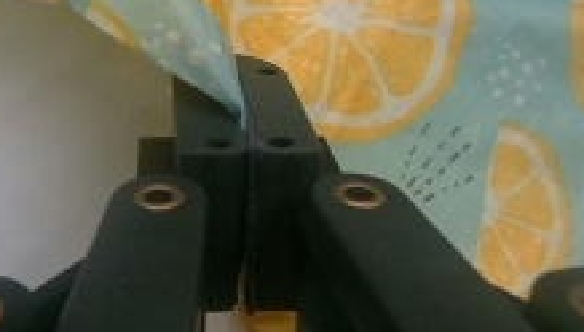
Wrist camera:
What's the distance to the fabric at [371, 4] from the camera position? 17.2 centimetres
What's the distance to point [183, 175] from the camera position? 8.6 centimetres
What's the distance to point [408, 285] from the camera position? 6.6 centimetres
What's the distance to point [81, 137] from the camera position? 14.4 centimetres
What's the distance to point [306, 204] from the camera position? 8.2 centimetres
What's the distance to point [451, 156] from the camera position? 15.4 centimetres
